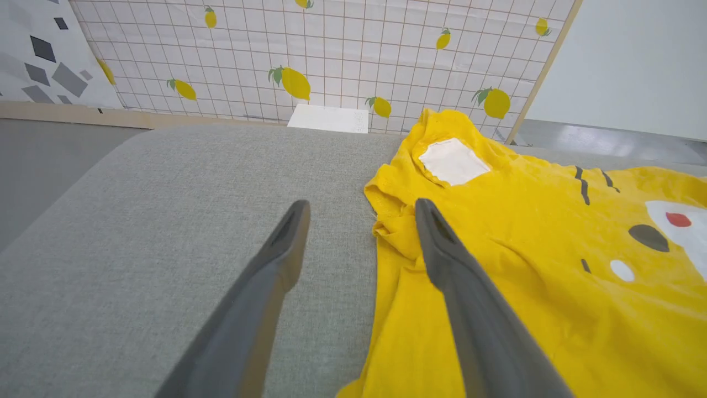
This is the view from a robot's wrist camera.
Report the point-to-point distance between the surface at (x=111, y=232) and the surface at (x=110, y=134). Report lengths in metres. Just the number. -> 0.958
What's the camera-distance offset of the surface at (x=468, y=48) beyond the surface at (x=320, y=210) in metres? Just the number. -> 0.461
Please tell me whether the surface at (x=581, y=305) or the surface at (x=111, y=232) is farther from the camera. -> surface at (x=111, y=232)
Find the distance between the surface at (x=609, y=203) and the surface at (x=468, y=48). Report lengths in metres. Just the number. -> 0.583
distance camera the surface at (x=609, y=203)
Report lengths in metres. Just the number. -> 0.245
